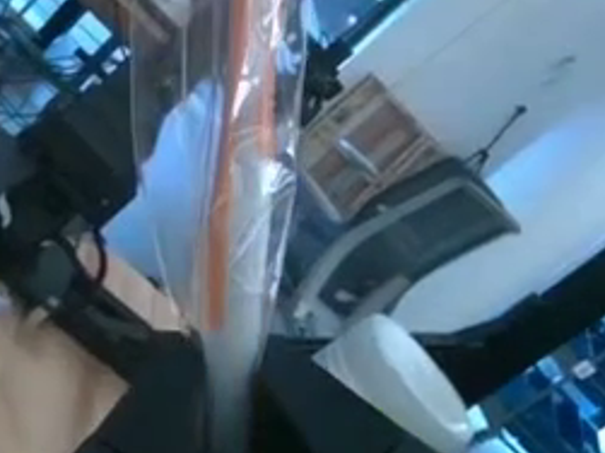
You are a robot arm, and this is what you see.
How much farther away does the spot at pixel (418, 51) sit than the spot at pixel (126, 328)? Give it in meters. Tell me briefly.

It's 4.11m deeper.

From the camera's point of view, how much farther is the spot at pixel (483, 75) than the spot at pixel (20, 63)? Give it in meters. Tell me briefly.

About 1.96m further away.

how far is the spot at pixel (483, 75) from the spot at pixel (290, 451) in real life
Give it in meters. Tell me briefly.

The distance is about 4.88m.

Report the depth value at the spot at pixel (290, 451). Give it in meters. Tell me briefly.

Roughly 0.08m.

how far away is the spot at pixel (254, 278) from the camera in this shot
Give it in meters. Tell me briefly.

Its depth is about 0.10m.

